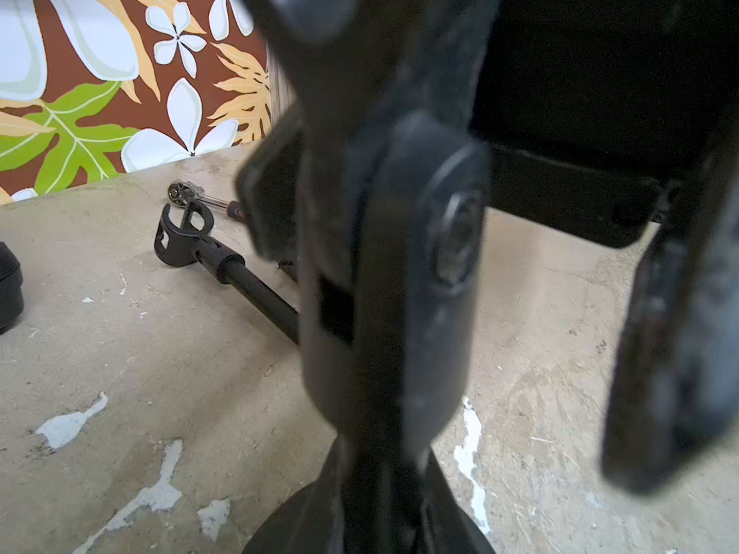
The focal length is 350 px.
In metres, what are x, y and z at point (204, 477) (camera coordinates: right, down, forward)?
(-0.078, 0.090, 0.173)

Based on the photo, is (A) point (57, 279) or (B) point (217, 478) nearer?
(B) point (217, 478)

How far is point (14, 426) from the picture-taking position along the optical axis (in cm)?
18.9

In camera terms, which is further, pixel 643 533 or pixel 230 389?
pixel 230 389

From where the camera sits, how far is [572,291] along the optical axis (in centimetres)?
32.2

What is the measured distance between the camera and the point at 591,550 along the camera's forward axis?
0.514 ft

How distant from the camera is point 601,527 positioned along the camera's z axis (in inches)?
6.44

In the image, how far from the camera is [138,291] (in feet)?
0.928

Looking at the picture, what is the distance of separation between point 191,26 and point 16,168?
1.035ft

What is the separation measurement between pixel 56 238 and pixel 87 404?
223mm

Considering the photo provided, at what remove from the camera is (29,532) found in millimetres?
153

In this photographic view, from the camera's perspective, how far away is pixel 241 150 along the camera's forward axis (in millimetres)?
626

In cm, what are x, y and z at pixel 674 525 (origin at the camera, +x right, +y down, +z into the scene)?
(14.8, 11.3, 16.6)

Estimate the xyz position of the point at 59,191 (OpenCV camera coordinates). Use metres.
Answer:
(-0.370, -0.096, 0.425)

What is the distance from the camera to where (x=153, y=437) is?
18.8cm

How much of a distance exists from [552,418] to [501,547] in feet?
0.269

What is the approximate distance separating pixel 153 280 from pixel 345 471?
29.0 cm

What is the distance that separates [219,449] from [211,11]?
25.90 inches

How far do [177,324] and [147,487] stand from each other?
0.111 metres

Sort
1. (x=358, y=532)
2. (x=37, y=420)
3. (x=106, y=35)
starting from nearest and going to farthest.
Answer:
(x=358, y=532), (x=37, y=420), (x=106, y=35)

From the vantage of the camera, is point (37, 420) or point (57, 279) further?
point (57, 279)

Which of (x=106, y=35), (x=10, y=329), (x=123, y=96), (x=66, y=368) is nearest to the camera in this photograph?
(x=66, y=368)

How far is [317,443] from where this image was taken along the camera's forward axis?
18.9cm
